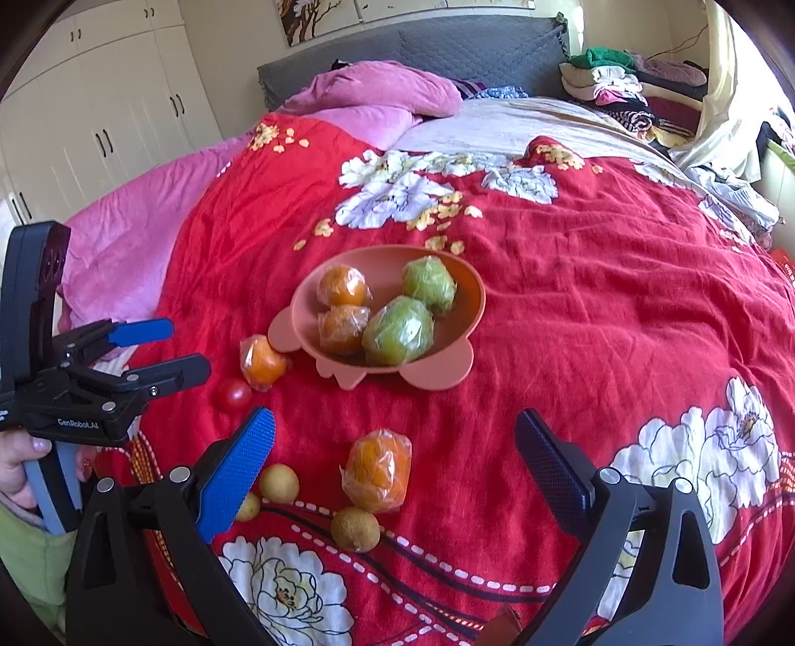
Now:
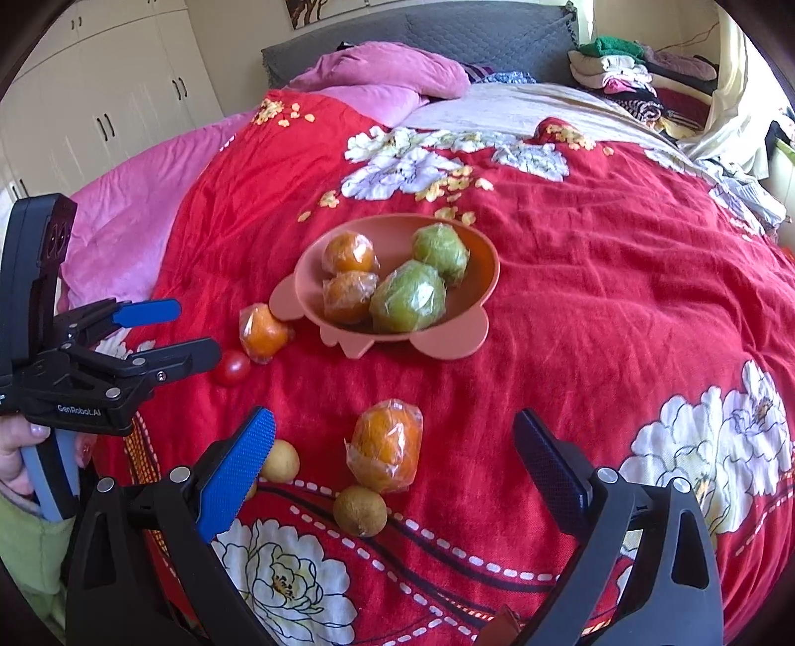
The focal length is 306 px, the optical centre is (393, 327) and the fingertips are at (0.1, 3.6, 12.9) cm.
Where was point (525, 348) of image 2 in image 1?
[508, 378]
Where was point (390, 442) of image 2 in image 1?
[380, 468]
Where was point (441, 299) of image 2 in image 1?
[429, 332]
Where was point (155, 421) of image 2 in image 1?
[160, 443]
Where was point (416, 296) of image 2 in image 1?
[405, 332]
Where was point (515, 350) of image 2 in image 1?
[497, 380]
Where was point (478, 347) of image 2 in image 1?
[463, 378]
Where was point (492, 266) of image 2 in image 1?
[478, 297]
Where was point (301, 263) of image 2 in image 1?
[298, 295]
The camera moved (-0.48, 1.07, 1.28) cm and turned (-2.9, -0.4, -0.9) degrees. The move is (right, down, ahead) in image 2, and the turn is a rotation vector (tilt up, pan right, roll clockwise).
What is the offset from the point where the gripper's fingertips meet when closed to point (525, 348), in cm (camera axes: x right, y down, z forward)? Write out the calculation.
Match in image 1: (508, 378)
Lens distortion: too large to triangulate
Depth: about 15.8 cm
Right of the camera: about 7.3 cm
Down from the camera: about 1.2 cm
Offset = (right, down, depth) - fingertips = (7.3, 1.2, 15.8) - (0.1, 3.6, 12.9) = (7.2, -2.4, 2.9) cm
Between the fingers? no
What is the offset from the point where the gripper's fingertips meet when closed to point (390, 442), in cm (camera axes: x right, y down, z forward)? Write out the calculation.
Match in image 1: (380, 468)
Lens distortion: small
Without the rotation = (380, 468) rotated by (2.9, 0.4, 0.9) degrees = (380, 449)
Disparity in x = 380 - 390 = -10 px
Pixels from centre = 380 - 393 = -13 px
Depth = (focal length * move right - pixels from centre * move ahead) / disparity = (306 * (-0.48) - (-13) * 1.28) / (-10) = (-146.88 - (-16.64)) / (-10) = -130.24 / (-10) = 13.0 cm
Right of the camera: about -0.2 cm
Down from the camera: about 5.2 cm
Offset = (right, down, depth) - fingertips = (-0.2, 5.2, 13.0) - (0.1, 3.6, 12.9) = (-0.3, 1.6, 0.1) cm
Between the fingers? maybe
